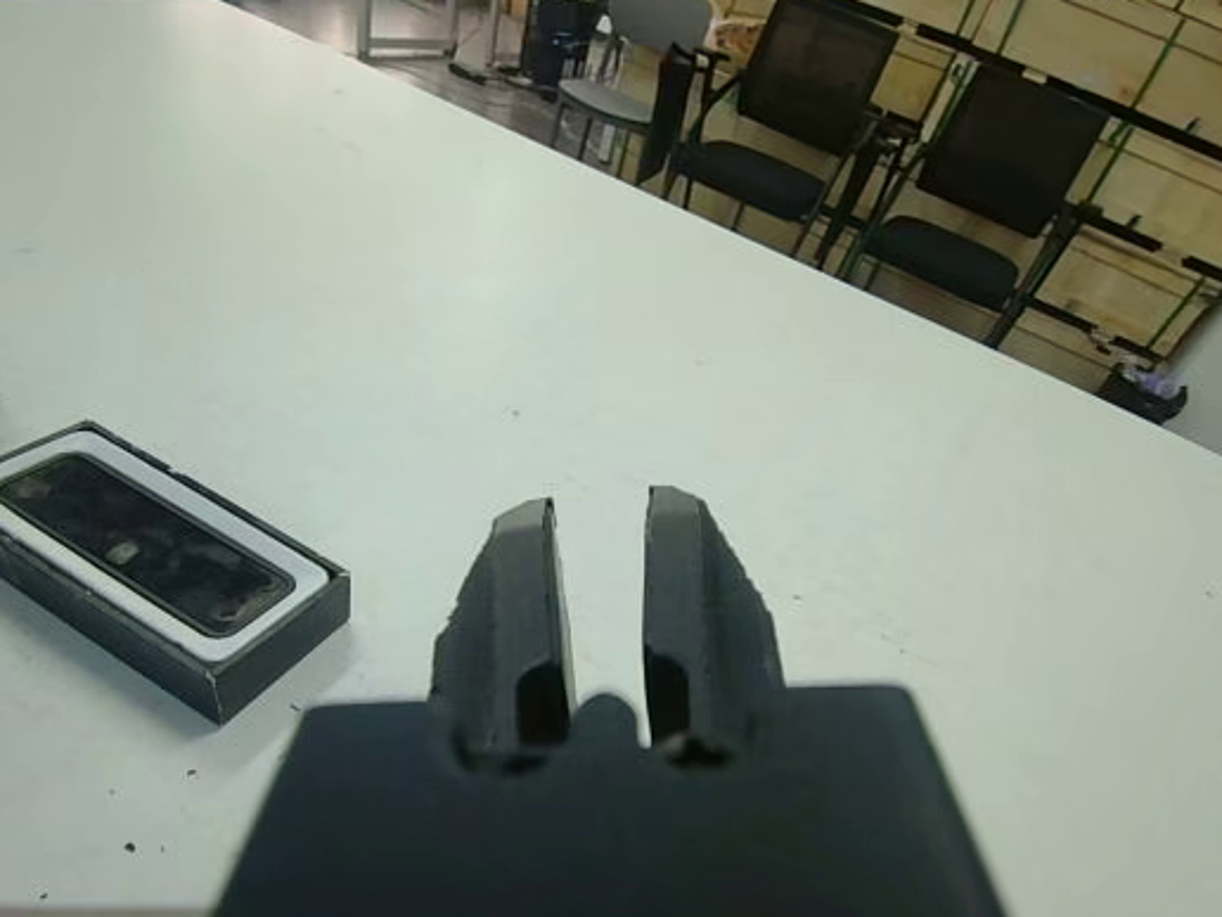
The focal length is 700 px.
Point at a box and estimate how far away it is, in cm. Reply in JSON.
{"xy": [197, 640], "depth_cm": 17.8}
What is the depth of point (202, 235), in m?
0.375
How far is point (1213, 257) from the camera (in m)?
2.148
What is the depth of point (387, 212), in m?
0.460
